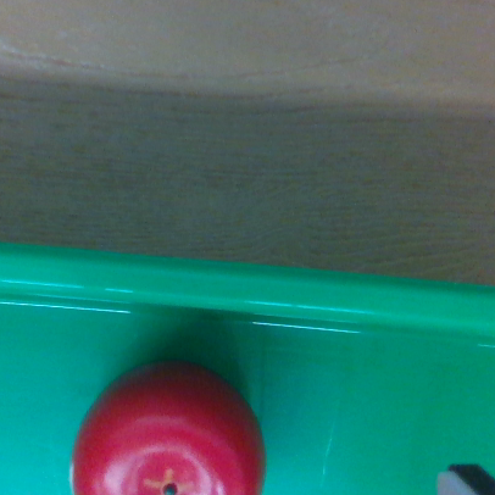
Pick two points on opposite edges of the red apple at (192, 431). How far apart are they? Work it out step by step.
Real size ≈ 7.0 cm
Edges: (79, 431), (260, 431)
Size in the image = 260 − 79 = 181 px
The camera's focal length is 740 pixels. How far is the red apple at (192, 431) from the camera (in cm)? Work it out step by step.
Depth = focal length × real size ÷ size in the image = 740 × 7.0 ÷ 181 = 28.6 cm
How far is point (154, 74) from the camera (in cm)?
34.1
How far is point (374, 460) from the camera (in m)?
0.34
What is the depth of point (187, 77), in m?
0.34
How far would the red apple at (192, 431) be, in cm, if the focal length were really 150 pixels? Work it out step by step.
Depth = focal length × real size ÷ size in the image = 150 × 7.0 ÷ 181 = 5.8 cm
